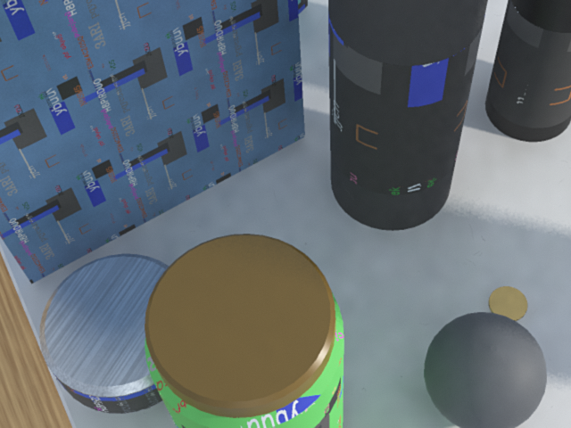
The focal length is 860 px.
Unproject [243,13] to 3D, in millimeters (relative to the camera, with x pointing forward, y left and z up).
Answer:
(448, 22, 104)

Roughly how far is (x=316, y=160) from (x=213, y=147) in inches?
2.91

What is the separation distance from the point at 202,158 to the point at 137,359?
0.436 ft

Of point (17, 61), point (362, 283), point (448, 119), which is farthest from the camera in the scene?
point (362, 283)

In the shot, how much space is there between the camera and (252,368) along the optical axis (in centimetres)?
33.4

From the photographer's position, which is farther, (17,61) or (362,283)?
(362,283)

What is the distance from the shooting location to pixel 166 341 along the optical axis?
0.342 metres

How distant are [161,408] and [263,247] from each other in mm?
158

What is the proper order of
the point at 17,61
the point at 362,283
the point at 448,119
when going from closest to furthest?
the point at 17,61, the point at 448,119, the point at 362,283

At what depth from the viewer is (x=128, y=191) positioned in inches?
19.89

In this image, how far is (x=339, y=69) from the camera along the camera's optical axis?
1.415ft

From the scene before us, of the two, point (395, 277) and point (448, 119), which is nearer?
point (448, 119)

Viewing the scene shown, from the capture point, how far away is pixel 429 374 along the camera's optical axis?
43.6 cm

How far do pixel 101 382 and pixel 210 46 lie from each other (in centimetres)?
18.4

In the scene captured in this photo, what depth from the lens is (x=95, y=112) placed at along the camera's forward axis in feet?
1.450

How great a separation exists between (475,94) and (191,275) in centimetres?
29.7

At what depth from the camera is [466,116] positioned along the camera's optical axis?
1.872 feet

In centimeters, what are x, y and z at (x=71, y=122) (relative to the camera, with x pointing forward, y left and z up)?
(43.8, 10.8, 4.6)

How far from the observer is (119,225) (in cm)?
52.6

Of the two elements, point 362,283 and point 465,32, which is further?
point 362,283

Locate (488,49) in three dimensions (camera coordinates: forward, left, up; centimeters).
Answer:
(60.0, -14.2, 11.5)

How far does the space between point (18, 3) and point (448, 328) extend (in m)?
0.256

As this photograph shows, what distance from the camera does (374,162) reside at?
1.545 feet
